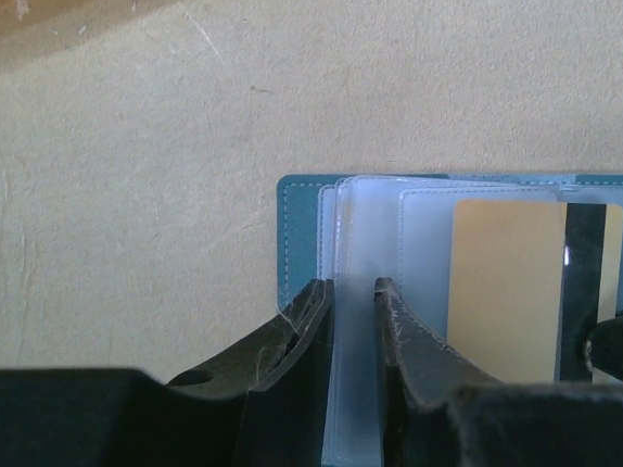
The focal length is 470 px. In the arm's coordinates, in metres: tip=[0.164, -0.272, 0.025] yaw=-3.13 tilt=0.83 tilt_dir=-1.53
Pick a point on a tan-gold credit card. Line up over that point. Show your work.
Tan-gold credit card: pixel (534, 261)
Spot straight below the gripper: (355, 284)
Gap right in the image ≈ 0.058 m
Gap up in the image ≈ 0.009 m
Image right, in the arm's axes = (cos(yaw), sin(yaw)) = (cos(-3.13), sin(-3.13)) = (-1.000, -0.012)
Image up, in the arm's axes = (-sin(yaw), cos(yaw)) = (0.012, -1.000)
Move = gap right * image right + gap up * image up = 0.058 * (-1.000, -0.012) + 0.009 * (0.012, -1.000) = (-0.058, -0.010) m
Goal = tip + move = (0.164, -0.272) + (-0.058, -0.010) = (0.106, -0.282) m
Distance to move = sqrt((-0.058)^2 + (-0.010)^2) = 0.059 m
Lined up before the move (within 0.02 m)? 0.059 >= 0.02, so no
